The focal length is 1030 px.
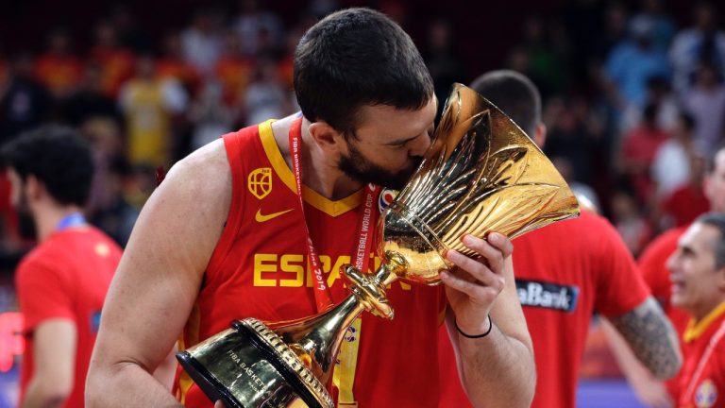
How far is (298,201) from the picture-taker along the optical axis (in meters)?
2.42

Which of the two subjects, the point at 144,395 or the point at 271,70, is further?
the point at 271,70

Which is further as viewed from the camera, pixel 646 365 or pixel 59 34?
pixel 59 34

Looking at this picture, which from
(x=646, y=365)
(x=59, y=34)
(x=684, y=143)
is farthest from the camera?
(x=59, y=34)

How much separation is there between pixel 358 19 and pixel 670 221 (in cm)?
824

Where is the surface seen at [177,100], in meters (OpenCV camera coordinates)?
(-2.23, -1.25, 12.45)

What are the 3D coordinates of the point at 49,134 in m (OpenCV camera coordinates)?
(-1.43, -0.32, 4.70)

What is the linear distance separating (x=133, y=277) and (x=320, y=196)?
0.48 meters

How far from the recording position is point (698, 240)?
475cm

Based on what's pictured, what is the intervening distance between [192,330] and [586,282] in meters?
1.84

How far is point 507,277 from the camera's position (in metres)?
2.44

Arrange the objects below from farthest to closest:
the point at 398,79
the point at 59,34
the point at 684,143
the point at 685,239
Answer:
the point at 59,34, the point at 684,143, the point at 685,239, the point at 398,79

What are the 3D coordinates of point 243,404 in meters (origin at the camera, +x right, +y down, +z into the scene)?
(-0.24, 0.40, 2.04)

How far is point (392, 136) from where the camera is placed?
2.25 m

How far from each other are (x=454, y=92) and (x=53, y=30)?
1329 cm

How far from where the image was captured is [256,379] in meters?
2.07

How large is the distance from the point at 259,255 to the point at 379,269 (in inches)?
12.9

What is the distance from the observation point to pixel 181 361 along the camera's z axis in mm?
2100

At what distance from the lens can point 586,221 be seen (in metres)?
3.86

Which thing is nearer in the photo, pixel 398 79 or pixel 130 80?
pixel 398 79

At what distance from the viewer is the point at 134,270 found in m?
2.32

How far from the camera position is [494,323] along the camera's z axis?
240 cm

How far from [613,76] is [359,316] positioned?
10796 millimetres
